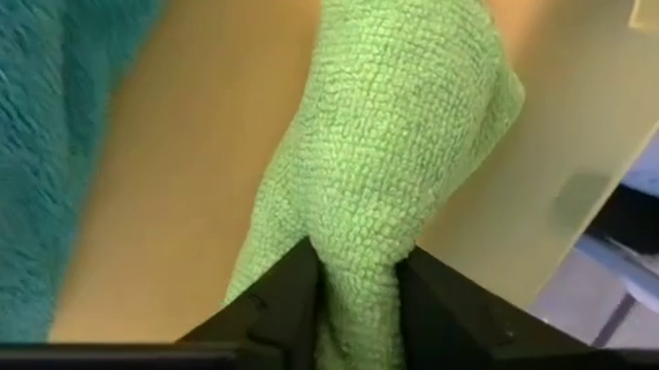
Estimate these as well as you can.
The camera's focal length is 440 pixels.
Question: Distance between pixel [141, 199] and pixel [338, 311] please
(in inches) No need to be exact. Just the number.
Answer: 3

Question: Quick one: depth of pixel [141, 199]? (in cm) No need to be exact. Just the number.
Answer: 13

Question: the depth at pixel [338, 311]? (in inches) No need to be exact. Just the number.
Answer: 4

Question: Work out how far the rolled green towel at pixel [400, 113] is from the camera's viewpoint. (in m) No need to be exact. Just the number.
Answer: 0.09

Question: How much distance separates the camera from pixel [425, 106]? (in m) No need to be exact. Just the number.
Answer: 0.09

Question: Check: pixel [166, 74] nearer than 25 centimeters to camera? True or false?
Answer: True

